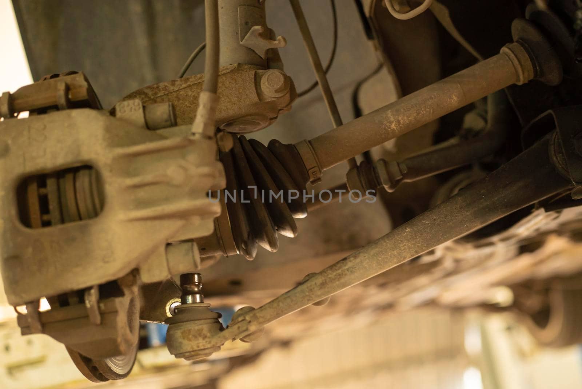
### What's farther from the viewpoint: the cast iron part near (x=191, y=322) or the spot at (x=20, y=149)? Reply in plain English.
Between the cast iron part near (x=191, y=322) and the spot at (x=20, y=149), the greater distance from the camera belongs to the cast iron part near (x=191, y=322).

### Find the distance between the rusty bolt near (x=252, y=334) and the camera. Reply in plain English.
The image puts the rusty bolt near (x=252, y=334) at a depth of 82.9 centimeters.

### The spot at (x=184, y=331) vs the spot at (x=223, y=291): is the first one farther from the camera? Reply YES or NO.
NO.

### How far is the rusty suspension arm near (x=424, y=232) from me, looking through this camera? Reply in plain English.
From the lens, the rusty suspension arm near (x=424, y=232) is about 82.7 centimeters away.

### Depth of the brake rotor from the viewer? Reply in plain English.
The range from the camera to the brake rotor is 75.7 centimeters.

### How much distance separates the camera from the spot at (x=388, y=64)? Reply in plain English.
The depth at the spot at (x=388, y=64) is 99.8 centimeters.

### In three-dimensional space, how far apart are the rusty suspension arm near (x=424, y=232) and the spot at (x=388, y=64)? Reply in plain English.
Measured in 3D, the distance from the rusty suspension arm near (x=424, y=232) to the spot at (x=388, y=64) is 26.7 centimeters.

